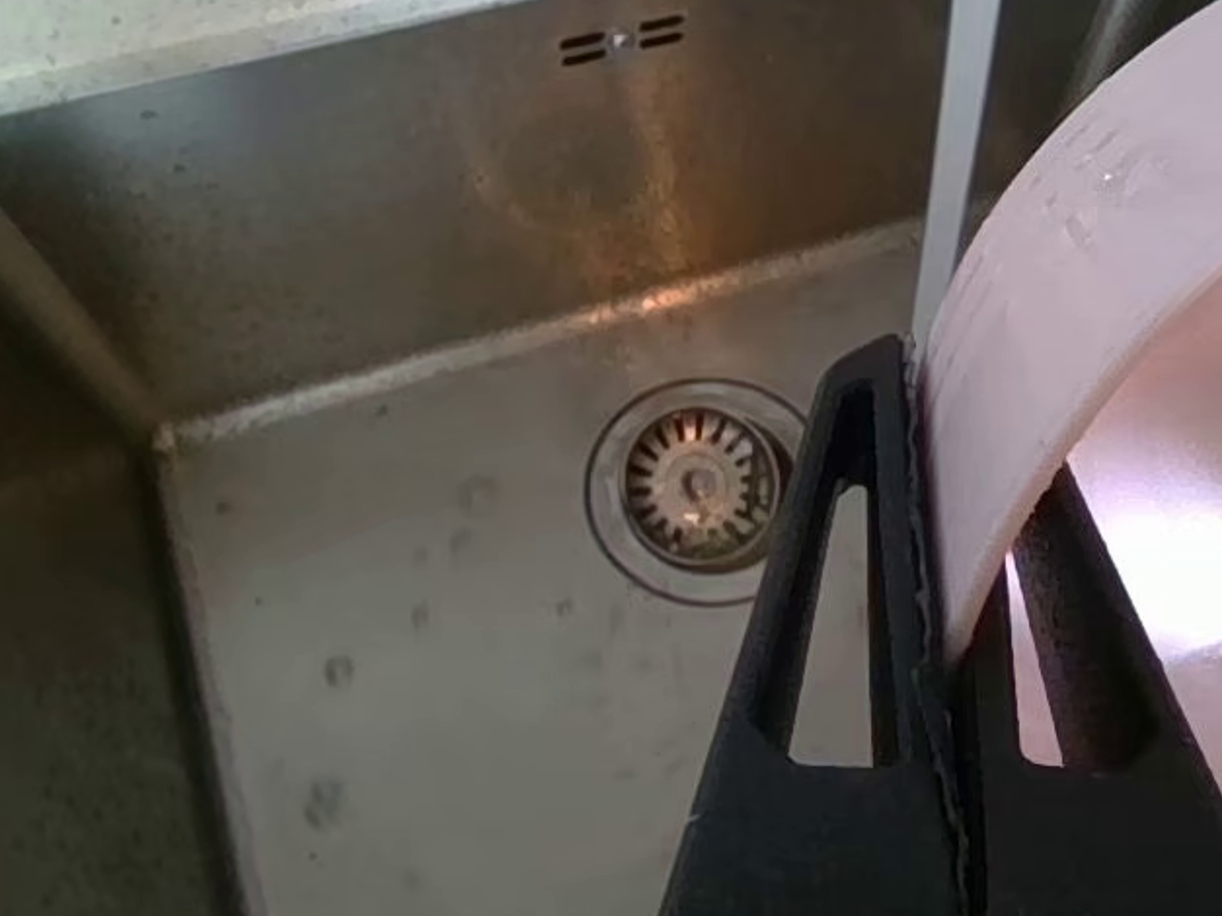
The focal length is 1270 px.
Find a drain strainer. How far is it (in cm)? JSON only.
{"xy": [694, 451], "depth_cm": 58.4}
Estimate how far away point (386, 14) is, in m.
0.428
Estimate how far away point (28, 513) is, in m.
0.415
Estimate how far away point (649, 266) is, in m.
0.579
